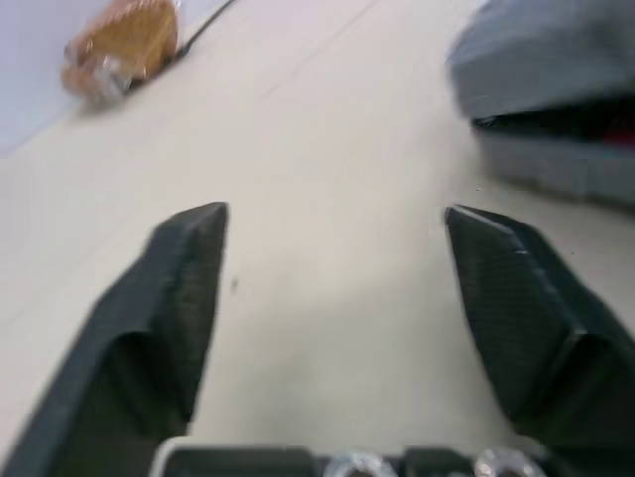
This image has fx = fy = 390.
Input: How far is pixel x=515, y=399 from where the picture was taken? Tell me briefly.
Output: About 6.8 cm.
Input: Which would the camera see as farther away: pixel x=540, y=294 or pixel x=163, y=41? Tell me briefly.
Output: That's pixel x=163, y=41.
Input: Please determine how far apart pixel x=544, y=272 and pixel x=515, y=399 are. Tell me briefly.
Output: Best guess: 2.4 cm.
Input: What is the Euclidean distance between pixel x=540, y=294 and pixel x=541, y=360? Tell me briefly.
Output: Roughly 1.0 cm in a straight line.
Input: Work out how far pixel x=544, y=272 is from the camera's viewpoint. Tell me briefly.
Output: 6.3 cm or so.
Input: Report the depth value at pixel x=541, y=360. Tell me briefly.
Output: About 6.1 cm.
